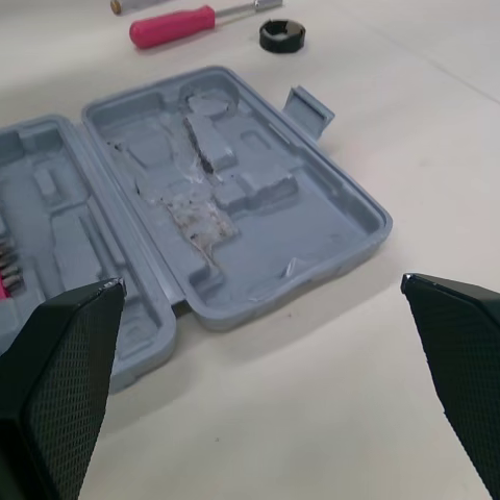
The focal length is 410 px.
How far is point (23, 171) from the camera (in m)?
0.280
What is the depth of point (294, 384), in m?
0.198
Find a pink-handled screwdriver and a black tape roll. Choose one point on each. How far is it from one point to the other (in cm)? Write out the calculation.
Pink-handled screwdriver: pixel (158, 30), depth ≈ 37.8 cm
Black tape roll: pixel (281, 36), depth ≈ 37.4 cm
Difference in the image plane ≈ 11.4 cm
Depth difference = 37.8 − 37.4 = 0.4 cm
Distance = √(difference in the image plane² + depth difference²) = √(11.4² + 0.4²) = 11.4 cm
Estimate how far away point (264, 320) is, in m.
0.219
